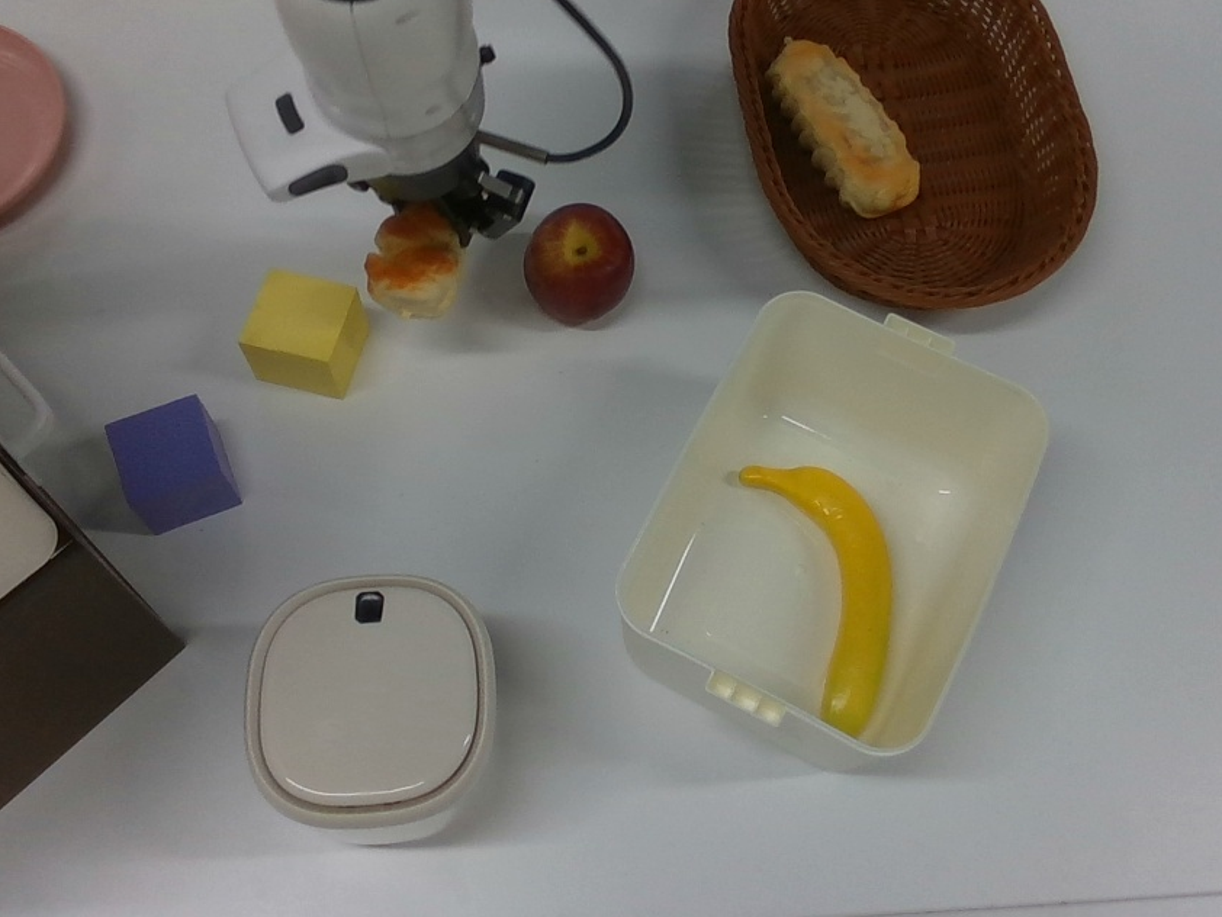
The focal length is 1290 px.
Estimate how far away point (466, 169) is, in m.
0.728
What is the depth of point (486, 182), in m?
0.762
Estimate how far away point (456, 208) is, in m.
0.790
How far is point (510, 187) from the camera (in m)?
0.767
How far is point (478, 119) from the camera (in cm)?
67.6
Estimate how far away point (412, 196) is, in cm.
72.7
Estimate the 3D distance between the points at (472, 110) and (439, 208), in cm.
13.5
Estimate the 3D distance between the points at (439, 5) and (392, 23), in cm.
2.3
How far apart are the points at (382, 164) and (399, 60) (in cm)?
10.3
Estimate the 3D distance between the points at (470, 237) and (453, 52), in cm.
27.0
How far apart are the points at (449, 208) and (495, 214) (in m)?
0.029
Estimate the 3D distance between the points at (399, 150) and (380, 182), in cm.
7.2
